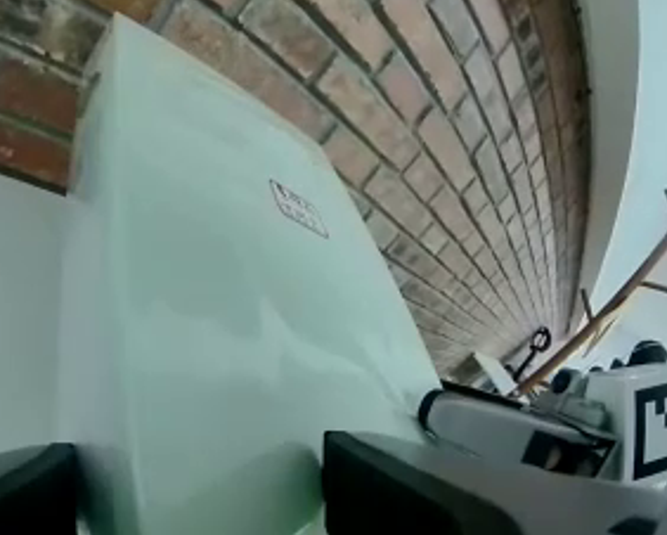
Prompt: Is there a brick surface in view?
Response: Yes, there is.

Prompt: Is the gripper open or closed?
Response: The gripper is open.

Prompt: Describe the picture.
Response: A tilted wrist-camera view shows a large pale, glossy box-like object near dark gripper fingers, with a brick wall behind it and some equipment to the right.

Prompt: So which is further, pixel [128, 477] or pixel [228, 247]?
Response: Pixel [228, 247]

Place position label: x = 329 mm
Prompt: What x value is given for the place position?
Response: 329 mm

